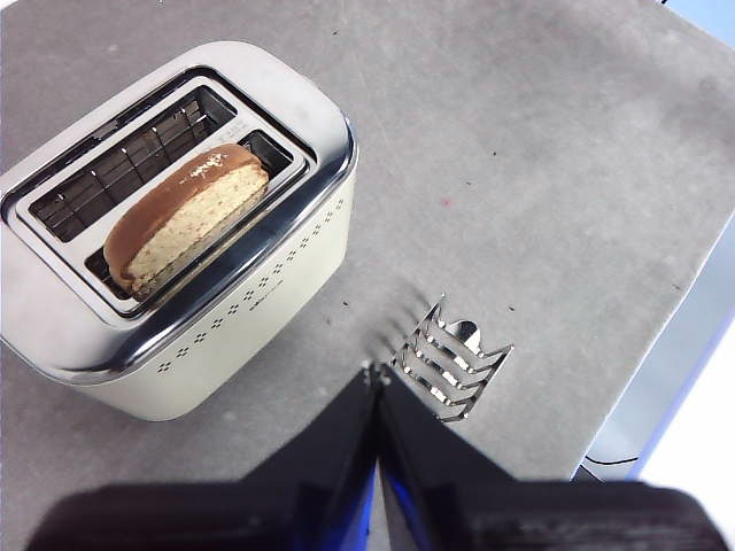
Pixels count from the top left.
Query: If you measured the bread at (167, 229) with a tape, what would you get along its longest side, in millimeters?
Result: Probably 102 millimeters.
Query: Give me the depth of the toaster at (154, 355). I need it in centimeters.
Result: About 30.1 centimeters.
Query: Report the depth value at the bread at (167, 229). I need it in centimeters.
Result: It's roughly 27.6 centimeters from the lens.
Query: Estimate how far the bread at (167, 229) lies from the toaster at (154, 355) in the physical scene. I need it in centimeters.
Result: That's roughly 7.7 centimeters.
